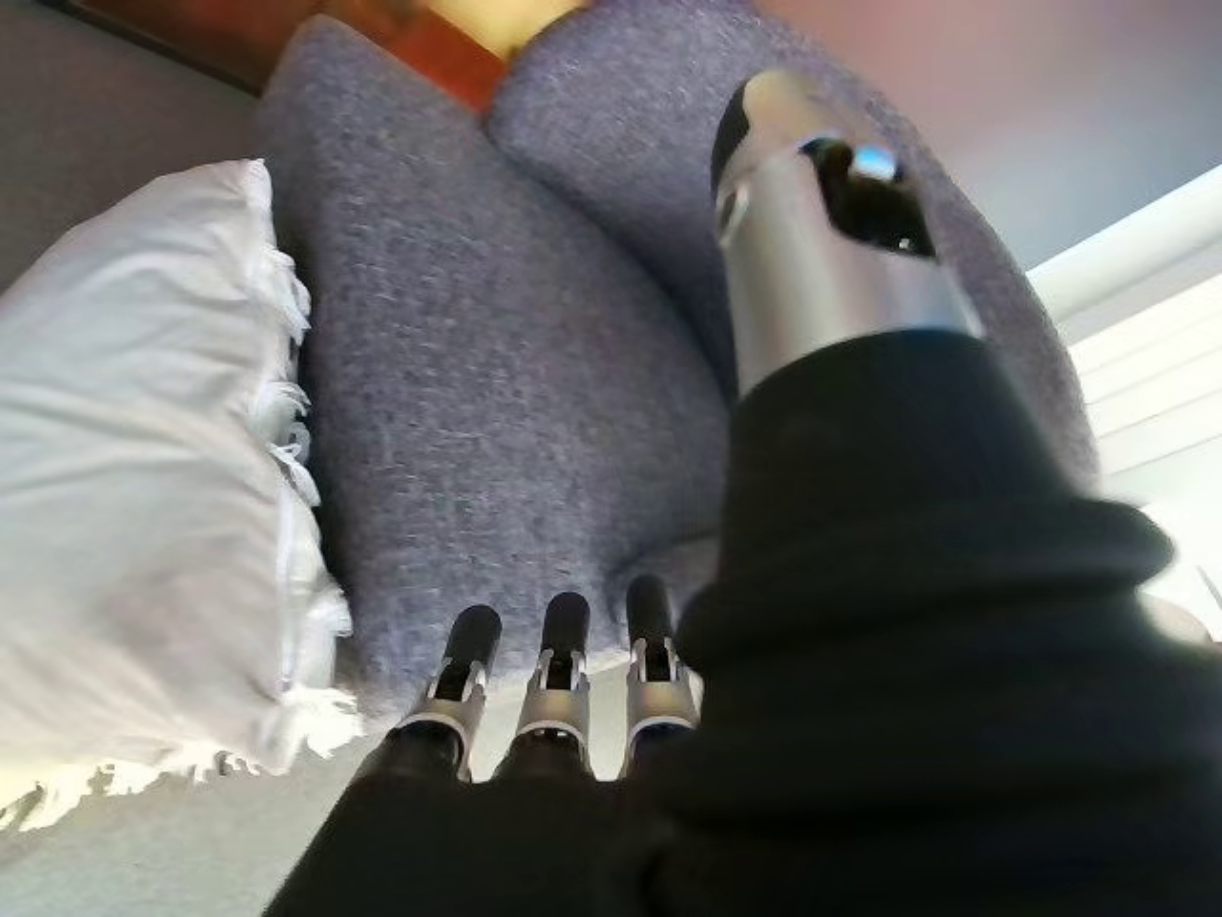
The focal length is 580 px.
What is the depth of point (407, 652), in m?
0.33
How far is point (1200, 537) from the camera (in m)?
1.47
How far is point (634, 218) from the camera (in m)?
0.72
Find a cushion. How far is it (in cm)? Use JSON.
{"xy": [144, 497], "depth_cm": 29.6}
